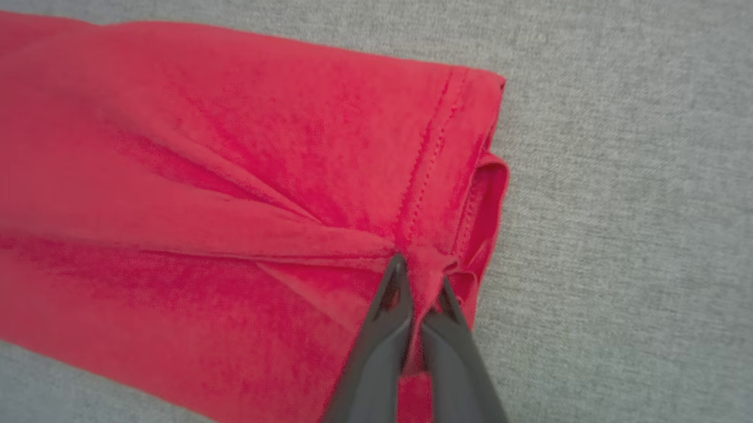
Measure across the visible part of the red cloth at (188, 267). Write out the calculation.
True size ≈ 13.0 cm
Opposite edges: (167, 400), (226, 30)
Apparent size = √((226 - 167)² + (400 - 30)²) = 375 px
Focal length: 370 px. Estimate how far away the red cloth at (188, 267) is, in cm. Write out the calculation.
Distance from the camera = focal length × true size / apparent size = 370 × 13.0 / 375 = 12.8 cm
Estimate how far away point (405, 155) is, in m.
0.109
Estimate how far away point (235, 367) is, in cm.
12.2
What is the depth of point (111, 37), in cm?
12.3
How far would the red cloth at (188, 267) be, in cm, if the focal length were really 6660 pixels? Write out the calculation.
Distance from the camera = focal length × true size / apparent size = 6660 × 13.0 / 375 = 230.9 cm
